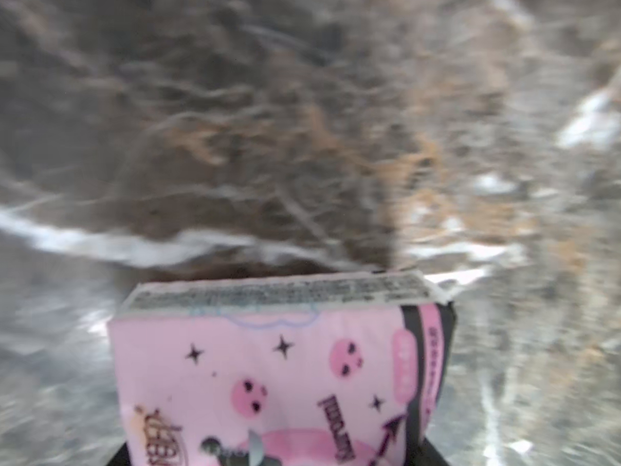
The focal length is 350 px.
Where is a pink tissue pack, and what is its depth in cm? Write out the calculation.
Position in the image: (279, 380)
Endpoints: (120, 413), (440, 384)
Span in pixels = sqrt((440 - 120)**2 + (413 - 384)**2) = 321 px
Real span ~ 6.8 cm
Depth = focal length * real span / span in pixels = 350 * 6.8 / 321 = 7.4 cm
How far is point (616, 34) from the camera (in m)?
0.09
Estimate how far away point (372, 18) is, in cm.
7.7
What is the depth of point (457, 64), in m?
0.09
